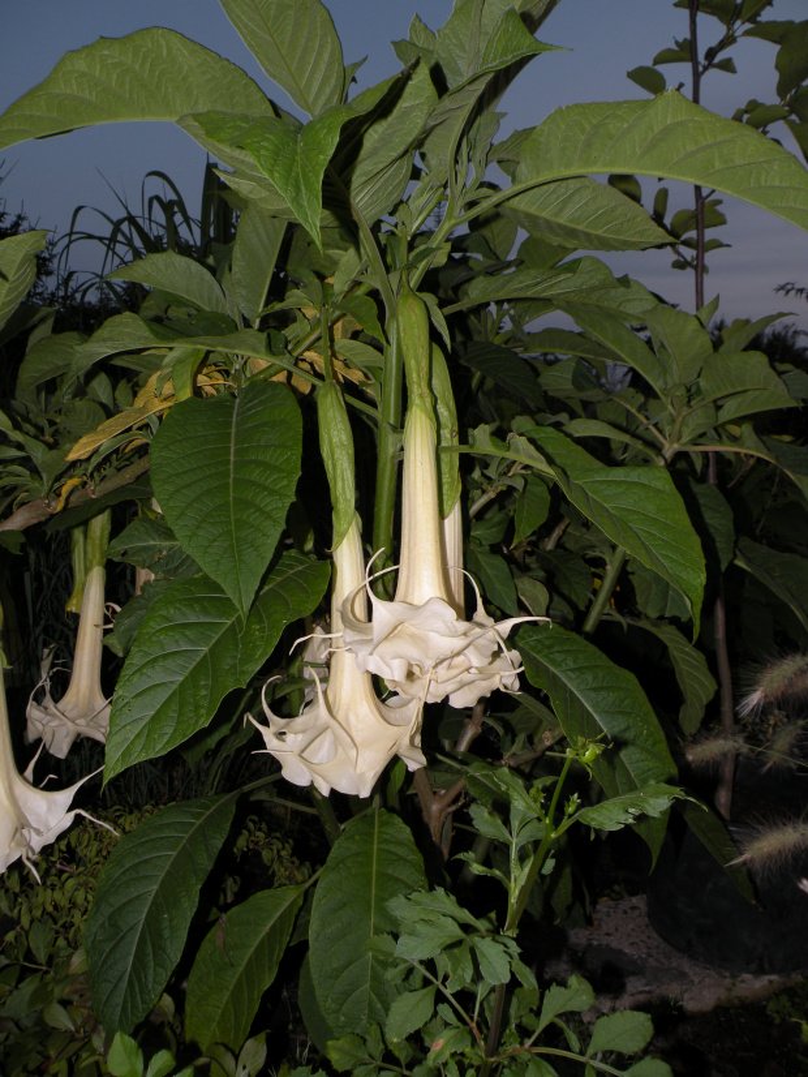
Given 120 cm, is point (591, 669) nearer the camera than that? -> Yes.
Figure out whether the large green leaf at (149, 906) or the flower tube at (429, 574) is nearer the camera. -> The flower tube.
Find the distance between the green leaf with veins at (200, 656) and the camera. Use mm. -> Approximately 629 mm.
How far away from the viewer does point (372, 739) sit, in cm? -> Approximately 64.3 cm.
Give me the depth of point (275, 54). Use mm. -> Approximately 579 mm.
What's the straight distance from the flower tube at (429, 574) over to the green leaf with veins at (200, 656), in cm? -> Approximately 15.4 cm.
